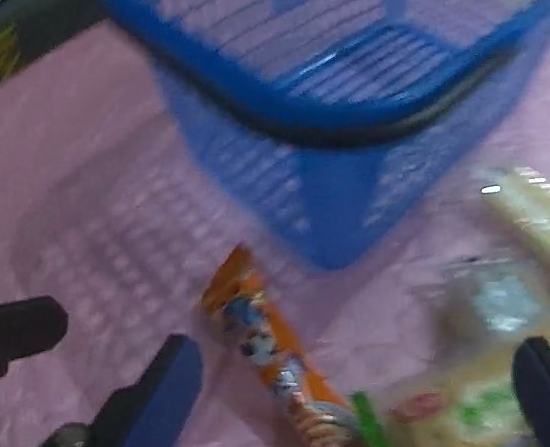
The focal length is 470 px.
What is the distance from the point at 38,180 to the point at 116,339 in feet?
0.41

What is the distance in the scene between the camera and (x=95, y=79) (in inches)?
12.58

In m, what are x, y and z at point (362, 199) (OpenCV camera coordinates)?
(0.033, -0.009, 0.171)

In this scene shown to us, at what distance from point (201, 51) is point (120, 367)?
5.76 inches

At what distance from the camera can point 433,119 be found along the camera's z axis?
115mm

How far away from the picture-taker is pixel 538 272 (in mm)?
206

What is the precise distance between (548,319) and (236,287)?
0.13 m

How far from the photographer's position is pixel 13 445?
0.18 metres

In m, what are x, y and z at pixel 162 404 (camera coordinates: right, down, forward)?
(-0.025, 0.037, 0.090)

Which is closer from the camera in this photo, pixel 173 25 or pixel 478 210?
pixel 173 25

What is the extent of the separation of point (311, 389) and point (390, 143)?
0.335ft

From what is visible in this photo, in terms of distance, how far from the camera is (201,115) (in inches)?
7.82

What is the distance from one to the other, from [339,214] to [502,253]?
0.337 ft

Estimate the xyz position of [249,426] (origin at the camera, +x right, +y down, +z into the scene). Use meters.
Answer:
(-0.013, 0.086, 0.185)

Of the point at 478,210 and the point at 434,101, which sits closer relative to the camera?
the point at 434,101

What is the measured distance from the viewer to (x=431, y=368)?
0.19 m

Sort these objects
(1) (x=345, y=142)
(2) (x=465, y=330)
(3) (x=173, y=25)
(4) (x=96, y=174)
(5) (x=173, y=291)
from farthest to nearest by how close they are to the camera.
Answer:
1. (4) (x=96, y=174)
2. (5) (x=173, y=291)
3. (2) (x=465, y=330)
4. (3) (x=173, y=25)
5. (1) (x=345, y=142)

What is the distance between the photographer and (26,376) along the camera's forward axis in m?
0.20

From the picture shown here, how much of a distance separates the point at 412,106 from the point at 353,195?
0.182ft

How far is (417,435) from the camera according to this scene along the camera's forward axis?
15.2 cm

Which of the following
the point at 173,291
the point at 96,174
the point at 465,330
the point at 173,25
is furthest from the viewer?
the point at 96,174

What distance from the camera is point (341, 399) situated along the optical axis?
174 millimetres

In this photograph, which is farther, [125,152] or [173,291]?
[125,152]
